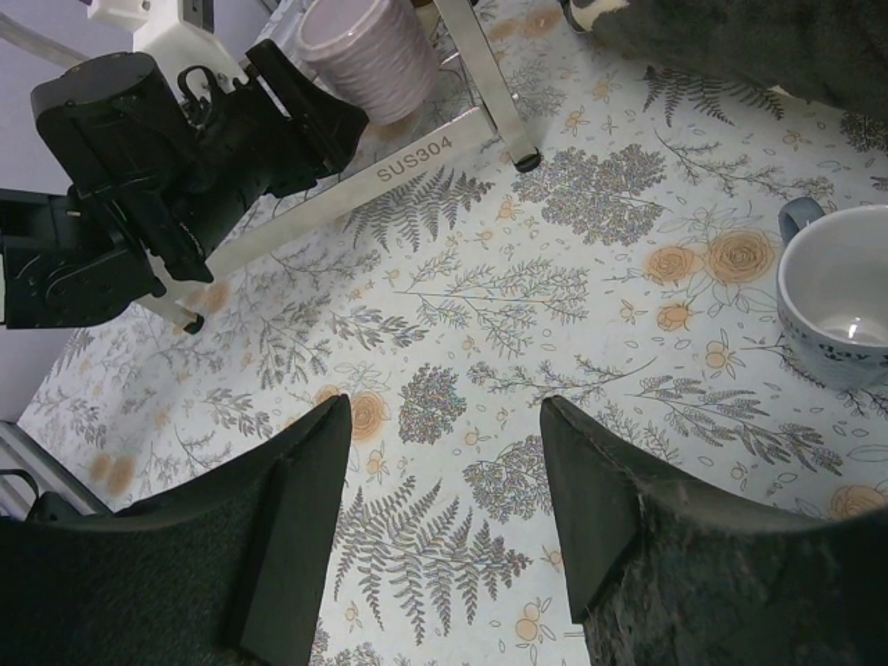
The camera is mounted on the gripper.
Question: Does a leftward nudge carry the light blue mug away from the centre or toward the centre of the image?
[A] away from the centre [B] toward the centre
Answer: [B]

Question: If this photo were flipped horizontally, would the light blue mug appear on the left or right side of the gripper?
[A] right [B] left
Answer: [B]

